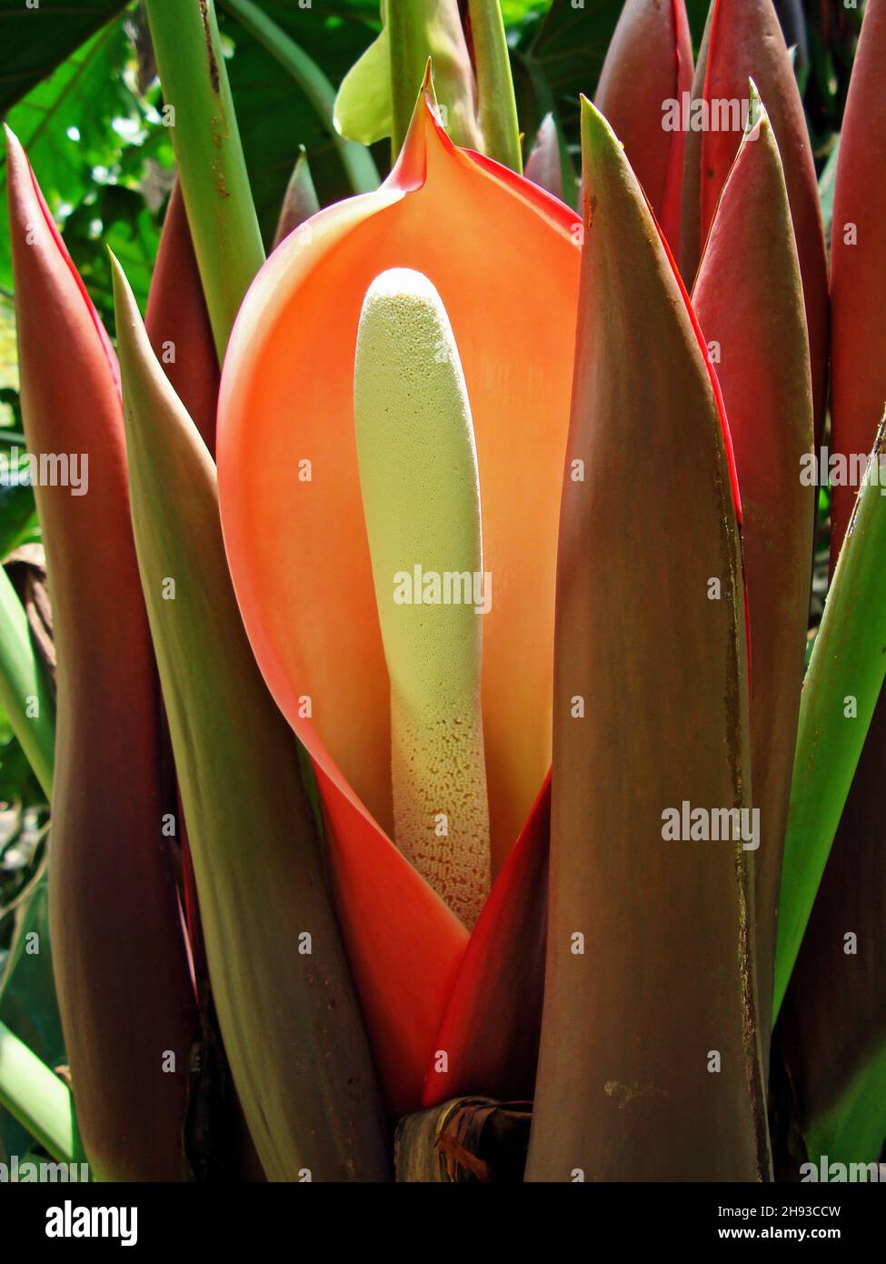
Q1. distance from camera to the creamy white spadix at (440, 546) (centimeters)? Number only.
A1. 30.4

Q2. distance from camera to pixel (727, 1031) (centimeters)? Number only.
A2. 28.1

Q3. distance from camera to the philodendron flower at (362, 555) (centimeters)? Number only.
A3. 33.9

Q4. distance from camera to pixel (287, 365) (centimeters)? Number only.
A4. 31.9

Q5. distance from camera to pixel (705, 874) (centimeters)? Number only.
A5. 27.8

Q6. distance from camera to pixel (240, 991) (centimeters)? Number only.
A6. 31.3

